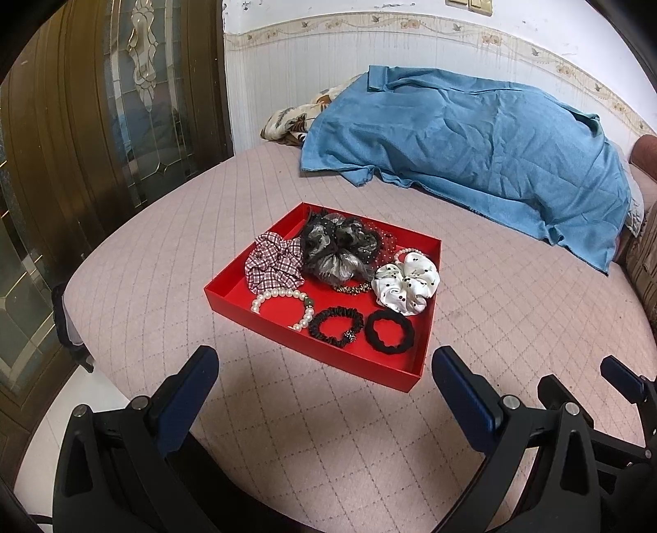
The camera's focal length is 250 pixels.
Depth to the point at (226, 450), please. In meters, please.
Around 0.170 m.
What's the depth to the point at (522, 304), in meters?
Around 0.302 m.
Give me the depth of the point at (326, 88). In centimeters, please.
Around 82.0 cm.
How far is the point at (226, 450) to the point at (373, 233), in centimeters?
Around 28.1 cm.
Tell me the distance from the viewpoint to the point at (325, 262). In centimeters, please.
Around 29.1 cm.
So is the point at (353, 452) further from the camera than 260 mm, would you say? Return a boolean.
False
